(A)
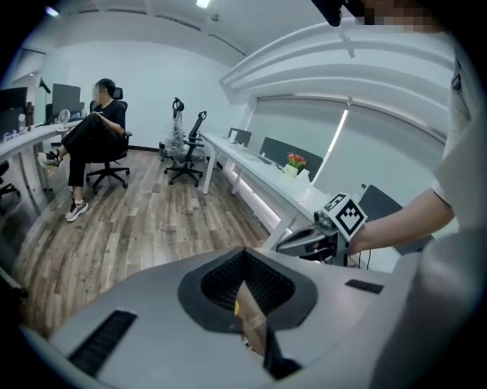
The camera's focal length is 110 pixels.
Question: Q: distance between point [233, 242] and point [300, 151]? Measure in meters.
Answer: Around 1.10 m.

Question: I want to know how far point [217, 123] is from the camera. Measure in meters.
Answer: Around 2.64 m.

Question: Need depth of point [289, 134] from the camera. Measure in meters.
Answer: Around 1.45 m.

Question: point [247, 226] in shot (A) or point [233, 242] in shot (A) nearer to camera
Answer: Point [233, 242] in shot (A).

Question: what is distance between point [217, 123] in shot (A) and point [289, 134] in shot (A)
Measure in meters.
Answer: Around 2.00 m.

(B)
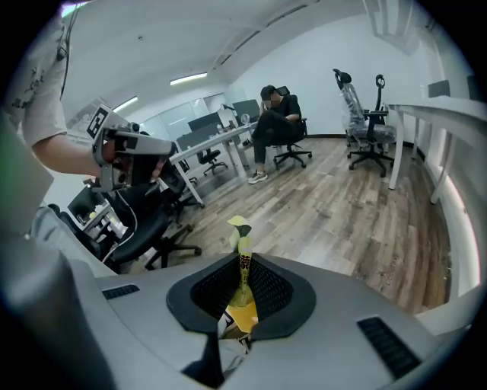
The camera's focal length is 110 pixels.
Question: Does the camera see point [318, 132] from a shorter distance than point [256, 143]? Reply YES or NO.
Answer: NO.

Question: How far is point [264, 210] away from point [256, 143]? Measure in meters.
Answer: Around 0.90 m.

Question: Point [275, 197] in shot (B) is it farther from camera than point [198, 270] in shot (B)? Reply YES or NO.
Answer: YES.

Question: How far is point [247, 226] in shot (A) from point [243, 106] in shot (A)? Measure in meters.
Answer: Around 2.36 m.

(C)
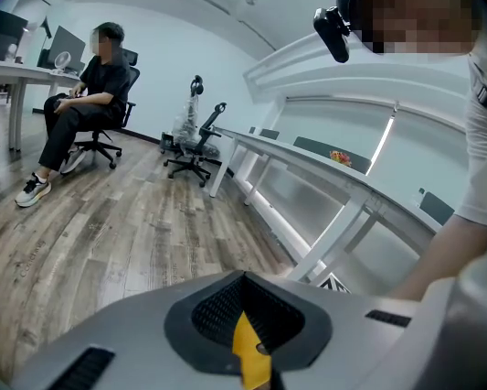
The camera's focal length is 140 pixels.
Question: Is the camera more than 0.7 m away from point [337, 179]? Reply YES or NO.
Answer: NO.

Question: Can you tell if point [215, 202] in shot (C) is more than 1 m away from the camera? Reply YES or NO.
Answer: YES.

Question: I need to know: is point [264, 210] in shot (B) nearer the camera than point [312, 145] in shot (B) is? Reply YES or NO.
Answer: YES.

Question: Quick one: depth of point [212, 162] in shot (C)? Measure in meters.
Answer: Around 3.11 m.

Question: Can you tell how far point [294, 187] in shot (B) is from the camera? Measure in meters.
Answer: Around 1.19 m.

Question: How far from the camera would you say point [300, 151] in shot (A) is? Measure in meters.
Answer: Around 0.99 m.

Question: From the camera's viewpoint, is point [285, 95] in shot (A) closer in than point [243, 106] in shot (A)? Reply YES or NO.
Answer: YES.

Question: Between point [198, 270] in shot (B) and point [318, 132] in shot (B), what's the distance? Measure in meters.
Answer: Around 3.39 m.

